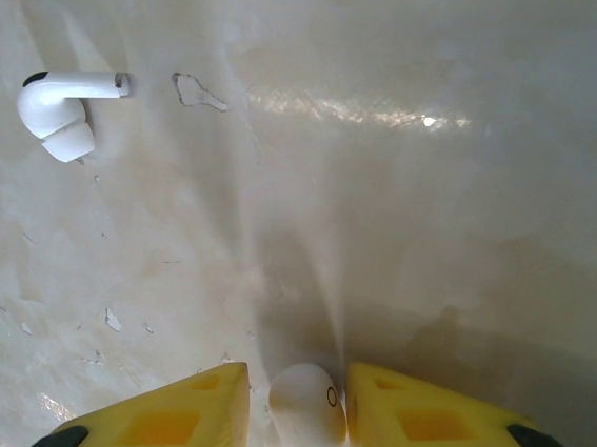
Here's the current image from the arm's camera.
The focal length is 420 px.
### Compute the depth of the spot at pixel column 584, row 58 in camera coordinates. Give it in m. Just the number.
0.062

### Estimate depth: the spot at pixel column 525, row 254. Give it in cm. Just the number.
7.1

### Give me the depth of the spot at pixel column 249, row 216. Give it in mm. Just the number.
97

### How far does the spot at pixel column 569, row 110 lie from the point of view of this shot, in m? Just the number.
0.064

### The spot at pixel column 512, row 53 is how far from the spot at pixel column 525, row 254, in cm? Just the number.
3.3

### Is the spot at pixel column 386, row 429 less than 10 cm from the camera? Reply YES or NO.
YES

